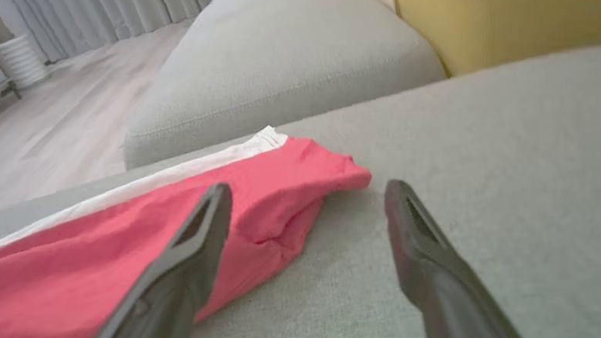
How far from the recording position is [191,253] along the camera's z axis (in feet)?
0.267

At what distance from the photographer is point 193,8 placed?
3.455 metres

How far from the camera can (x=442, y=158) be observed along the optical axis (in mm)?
277

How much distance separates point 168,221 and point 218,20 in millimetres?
861

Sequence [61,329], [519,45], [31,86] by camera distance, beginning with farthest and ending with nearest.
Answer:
[31,86], [519,45], [61,329]

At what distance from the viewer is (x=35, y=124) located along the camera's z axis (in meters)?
2.071

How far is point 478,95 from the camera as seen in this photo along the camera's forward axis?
13.85 inches

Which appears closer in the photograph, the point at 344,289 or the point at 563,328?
the point at 563,328

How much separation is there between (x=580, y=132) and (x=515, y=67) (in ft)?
0.523

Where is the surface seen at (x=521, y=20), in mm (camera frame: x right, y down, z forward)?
(288, -194, 486)

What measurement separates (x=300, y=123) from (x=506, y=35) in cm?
32.1

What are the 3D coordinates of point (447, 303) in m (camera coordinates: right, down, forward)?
(0.027, 0.025, 0.069)

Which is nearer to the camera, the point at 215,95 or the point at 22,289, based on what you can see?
the point at 22,289

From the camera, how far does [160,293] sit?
0.071 meters

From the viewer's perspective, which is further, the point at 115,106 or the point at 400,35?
the point at 115,106

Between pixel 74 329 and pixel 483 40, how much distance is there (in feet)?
1.840

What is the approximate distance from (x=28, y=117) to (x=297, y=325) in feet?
8.555

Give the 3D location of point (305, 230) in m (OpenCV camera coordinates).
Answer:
(0.003, 0.038, 0.237)

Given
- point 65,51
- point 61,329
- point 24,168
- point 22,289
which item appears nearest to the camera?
point 61,329

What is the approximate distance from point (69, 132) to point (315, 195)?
1.917m

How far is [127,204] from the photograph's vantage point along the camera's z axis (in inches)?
11.24

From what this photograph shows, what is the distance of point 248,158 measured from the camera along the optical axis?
33.3cm

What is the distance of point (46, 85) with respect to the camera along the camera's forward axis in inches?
111.52
